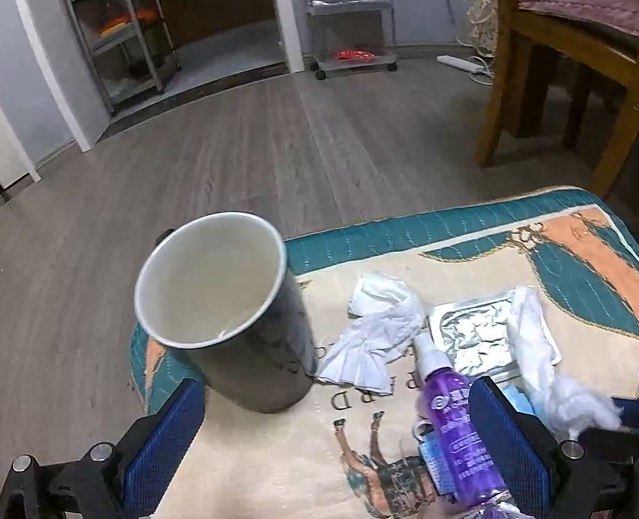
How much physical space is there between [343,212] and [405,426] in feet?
1.727

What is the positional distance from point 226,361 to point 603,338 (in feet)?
0.947

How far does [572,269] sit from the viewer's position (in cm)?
24.3

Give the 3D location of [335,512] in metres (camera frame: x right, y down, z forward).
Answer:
(0.008, 0.155, 0.160)

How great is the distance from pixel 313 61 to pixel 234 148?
67.4cm

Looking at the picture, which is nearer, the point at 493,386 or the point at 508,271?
the point at 493,386

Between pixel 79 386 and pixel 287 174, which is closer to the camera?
pixel 79 386

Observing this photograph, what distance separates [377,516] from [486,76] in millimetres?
1546

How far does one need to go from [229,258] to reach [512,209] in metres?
0.276

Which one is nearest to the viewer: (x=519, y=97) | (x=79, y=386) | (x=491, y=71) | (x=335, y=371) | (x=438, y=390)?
(x=438, y=390)

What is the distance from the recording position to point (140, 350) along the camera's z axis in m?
0.295

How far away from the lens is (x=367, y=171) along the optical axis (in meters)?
0.757

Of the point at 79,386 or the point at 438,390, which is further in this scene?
the point at 79,386

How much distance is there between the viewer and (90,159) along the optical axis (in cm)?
122.4

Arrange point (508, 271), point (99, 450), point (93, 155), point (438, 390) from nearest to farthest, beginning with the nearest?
point (99, 450) → point (438, 390) → point (508, 271) → point (93, 155)

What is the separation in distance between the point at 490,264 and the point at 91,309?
30.57 inches

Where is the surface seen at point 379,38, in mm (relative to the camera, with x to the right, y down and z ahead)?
(250, -1007, 1230)

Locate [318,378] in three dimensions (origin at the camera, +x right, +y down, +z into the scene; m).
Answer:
(-0.001, 0.083, 0.220)

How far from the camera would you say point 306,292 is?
26.8cm

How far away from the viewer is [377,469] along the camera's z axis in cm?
17.6

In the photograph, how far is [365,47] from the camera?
125.3 centimetres

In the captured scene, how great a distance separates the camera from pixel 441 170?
73.0cm

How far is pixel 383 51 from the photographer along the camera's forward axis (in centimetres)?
123.1
